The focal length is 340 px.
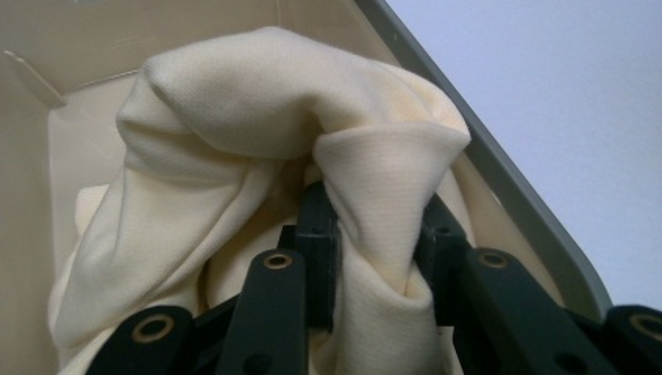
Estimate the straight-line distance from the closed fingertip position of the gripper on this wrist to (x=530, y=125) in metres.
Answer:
0.168

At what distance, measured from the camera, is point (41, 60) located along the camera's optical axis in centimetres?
19.9

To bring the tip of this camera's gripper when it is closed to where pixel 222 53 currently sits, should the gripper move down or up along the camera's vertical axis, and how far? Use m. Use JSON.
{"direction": "up", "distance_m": 0.036}

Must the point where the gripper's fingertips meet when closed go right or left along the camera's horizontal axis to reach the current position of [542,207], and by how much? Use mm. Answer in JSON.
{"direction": "right", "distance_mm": 50}

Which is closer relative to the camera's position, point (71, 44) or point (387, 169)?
point (387, 169)

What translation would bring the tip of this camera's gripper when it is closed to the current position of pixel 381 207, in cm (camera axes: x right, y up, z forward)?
(0.1, 0.2, -3.4)

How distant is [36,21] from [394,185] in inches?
8.90

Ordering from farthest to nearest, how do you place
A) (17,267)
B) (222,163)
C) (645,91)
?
(645,91)
(17,267)
(222,163)

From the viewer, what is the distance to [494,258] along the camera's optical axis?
0.073 m

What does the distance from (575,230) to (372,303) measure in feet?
0.557

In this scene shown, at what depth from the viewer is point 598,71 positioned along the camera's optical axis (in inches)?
9.57

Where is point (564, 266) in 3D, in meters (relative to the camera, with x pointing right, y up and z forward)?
(0.064, -0.022, 0.092)

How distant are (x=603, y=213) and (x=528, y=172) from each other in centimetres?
4.5

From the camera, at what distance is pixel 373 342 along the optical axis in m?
0.073

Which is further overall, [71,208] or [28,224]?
[71,208]

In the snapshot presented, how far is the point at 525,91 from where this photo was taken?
234mm

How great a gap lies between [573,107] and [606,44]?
0.077 meters

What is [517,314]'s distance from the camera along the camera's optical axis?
56 millimetres

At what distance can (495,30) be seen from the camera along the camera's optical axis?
26.3 cm

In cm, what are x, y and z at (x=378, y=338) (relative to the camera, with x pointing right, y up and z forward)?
(1.1, -3.3, 7.3)

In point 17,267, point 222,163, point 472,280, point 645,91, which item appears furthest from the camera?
point 645,91

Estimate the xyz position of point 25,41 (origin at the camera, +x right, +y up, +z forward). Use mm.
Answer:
(-170, 81, 188)

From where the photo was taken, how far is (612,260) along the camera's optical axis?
0.584 feet

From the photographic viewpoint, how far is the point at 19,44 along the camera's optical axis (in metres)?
0.187

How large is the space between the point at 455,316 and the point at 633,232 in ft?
0.580

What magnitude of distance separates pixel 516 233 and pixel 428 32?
20.8 centimetres

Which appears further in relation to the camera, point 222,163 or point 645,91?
point 645,91
